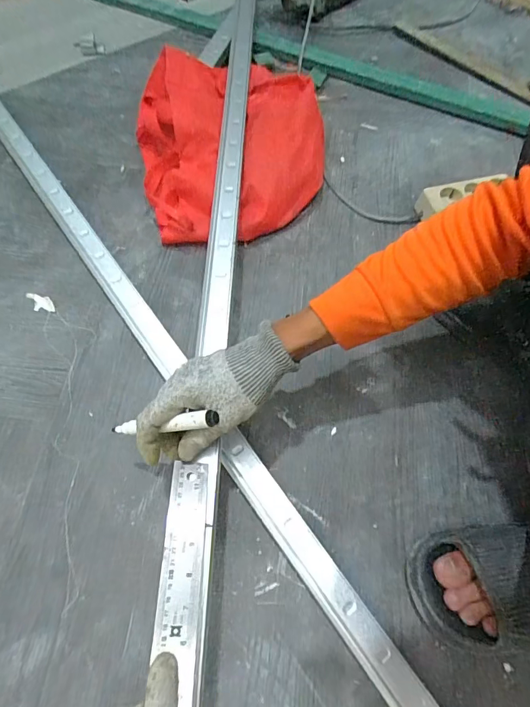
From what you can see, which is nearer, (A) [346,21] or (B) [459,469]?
(B) [459,469]

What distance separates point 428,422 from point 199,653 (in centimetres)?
37.4

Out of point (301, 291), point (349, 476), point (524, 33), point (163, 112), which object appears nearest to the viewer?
point (349, 476)

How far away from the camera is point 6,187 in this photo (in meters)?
0.688

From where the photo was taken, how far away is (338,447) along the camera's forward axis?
0.522 m

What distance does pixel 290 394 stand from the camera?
21.32 inches

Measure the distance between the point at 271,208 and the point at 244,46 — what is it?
36.6 cm

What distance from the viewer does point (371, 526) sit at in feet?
1.580

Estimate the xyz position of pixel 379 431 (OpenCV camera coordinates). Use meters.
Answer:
(0.150, 0.102, 0.532)

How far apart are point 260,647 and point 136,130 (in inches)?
32.11

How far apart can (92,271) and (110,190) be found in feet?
0.596

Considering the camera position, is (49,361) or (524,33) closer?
(49,361)

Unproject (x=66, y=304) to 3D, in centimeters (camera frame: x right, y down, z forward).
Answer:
(-29.1, -7.1, 59.5)

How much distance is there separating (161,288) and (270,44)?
65.4cm

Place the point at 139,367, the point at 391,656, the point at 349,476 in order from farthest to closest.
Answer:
the point at 139,367 → the point at 349,476 → the point at 391,656

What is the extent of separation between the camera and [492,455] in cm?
51.4

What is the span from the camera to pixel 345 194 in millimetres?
712

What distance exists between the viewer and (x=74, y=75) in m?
0.808

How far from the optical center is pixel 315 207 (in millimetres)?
694

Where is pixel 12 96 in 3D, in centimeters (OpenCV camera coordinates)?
(-47.5, -48.3, 76.3)

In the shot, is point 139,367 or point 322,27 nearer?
point 139,367

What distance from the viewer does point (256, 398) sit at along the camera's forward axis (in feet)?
1.290
